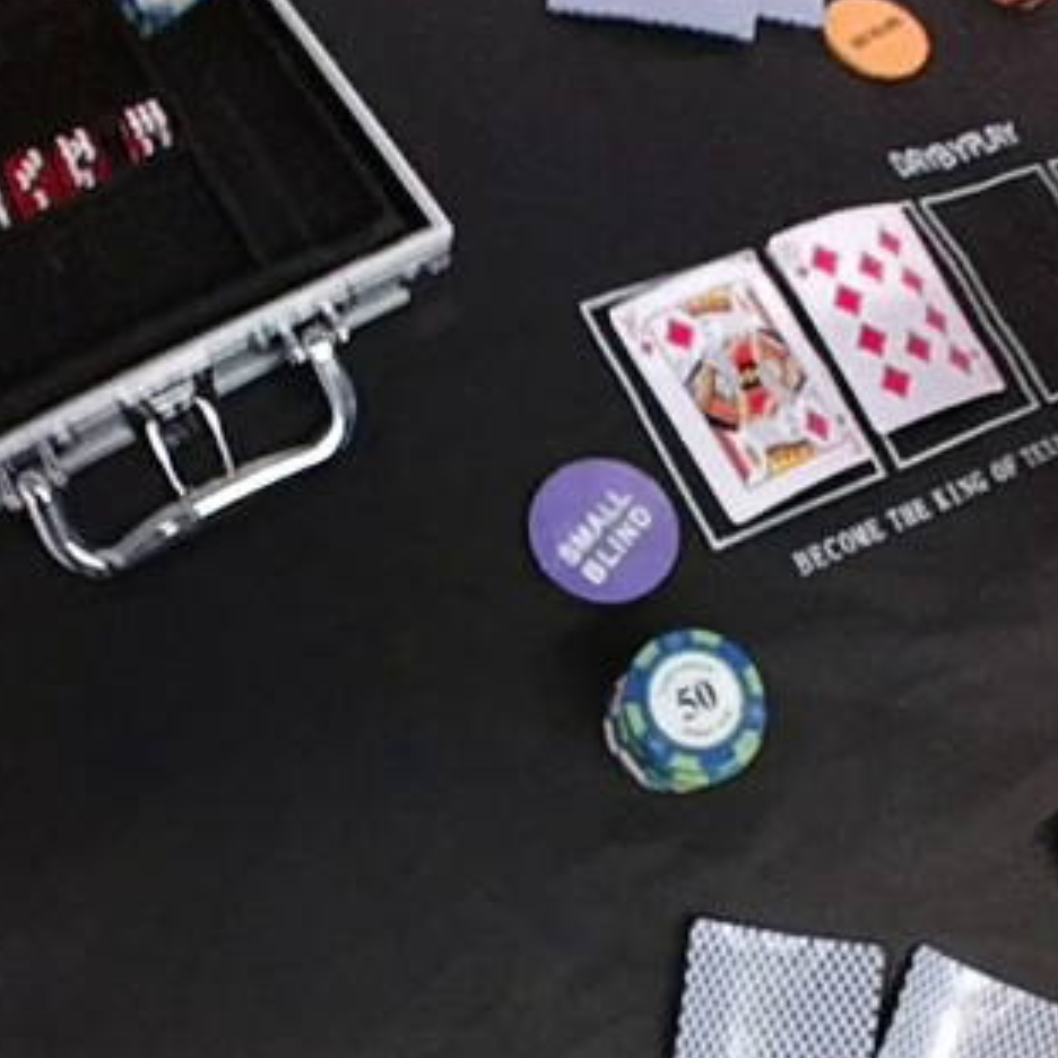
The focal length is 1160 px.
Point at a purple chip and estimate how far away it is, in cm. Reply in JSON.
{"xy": [601, 517], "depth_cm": 35.7}
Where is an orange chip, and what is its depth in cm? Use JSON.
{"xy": [873, 35], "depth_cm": 45.5}
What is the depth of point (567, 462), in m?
0.365
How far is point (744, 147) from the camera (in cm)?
42.4
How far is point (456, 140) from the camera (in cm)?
40.4
